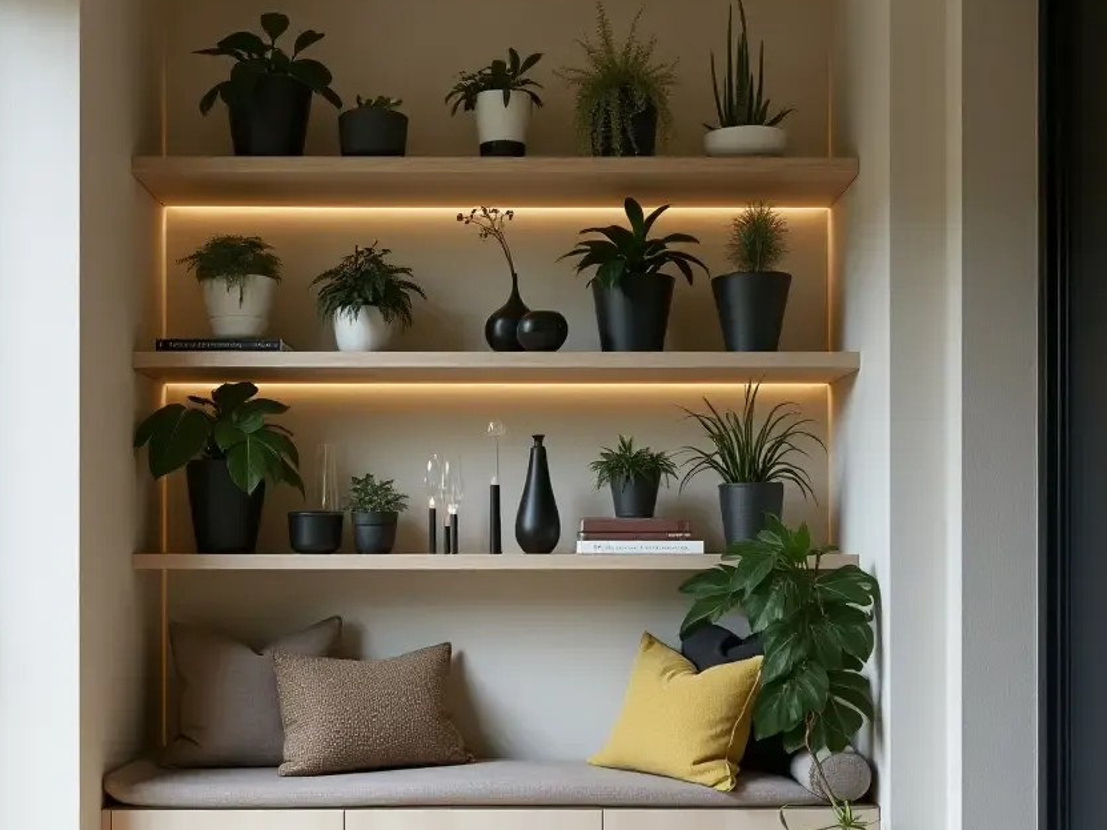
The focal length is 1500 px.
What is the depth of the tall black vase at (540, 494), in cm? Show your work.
Edge pixels: (537, 434), (537, 554)
Actual span ≈ 31.8 cm
Span in pixels = 554 - 434 = 120 px
Depth = focal length * actual span / span in pixels = 1500 * 31.8 / 120 = 397.5 cm
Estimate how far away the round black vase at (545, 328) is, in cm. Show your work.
Edge pixels: (516, 331), (568, 331)
Actual span ≈ 13.7 cm
Span in pixels = 568 - 516 = 52 px
Depth = focal length * actual span / span in pixels = 1500 * 13.7 / 52 = 395.2 cm
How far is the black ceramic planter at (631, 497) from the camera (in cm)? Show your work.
Edge pixels: (609, 485), (659, 485)
Actual span ≈ 13.4 cm
Span in pixels = 659 - 609 = 50 px
Depth = focal length * actual span / span in pixels = 1500 * 13.4 / 50 = 402.0 cm
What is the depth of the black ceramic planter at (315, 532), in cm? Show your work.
Edge pixels: (288, 532), (343, 532)
Actual span ≈ 14.2 cm
Span in pixels = 343 - 288 = 55 px
Depth = focal length * actual span / span in pixels = 1500 * 14.2 / 55 = 387.3 cm
